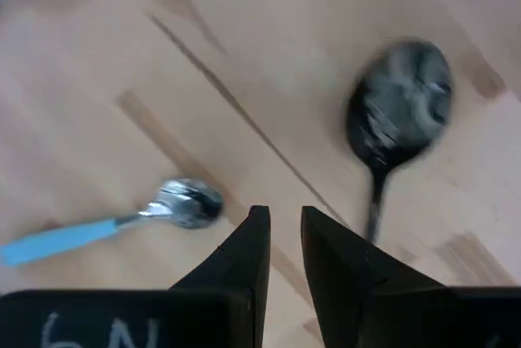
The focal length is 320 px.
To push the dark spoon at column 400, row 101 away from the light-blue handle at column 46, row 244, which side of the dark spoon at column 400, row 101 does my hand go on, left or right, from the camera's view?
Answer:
Left
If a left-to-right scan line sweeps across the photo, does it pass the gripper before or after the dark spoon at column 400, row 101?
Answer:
Before
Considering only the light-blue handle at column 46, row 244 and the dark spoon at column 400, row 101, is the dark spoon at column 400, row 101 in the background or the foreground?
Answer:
The foreground
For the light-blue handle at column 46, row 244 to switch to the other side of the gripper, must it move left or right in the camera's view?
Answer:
Right
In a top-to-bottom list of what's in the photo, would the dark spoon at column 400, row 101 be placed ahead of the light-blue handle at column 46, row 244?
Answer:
Yes
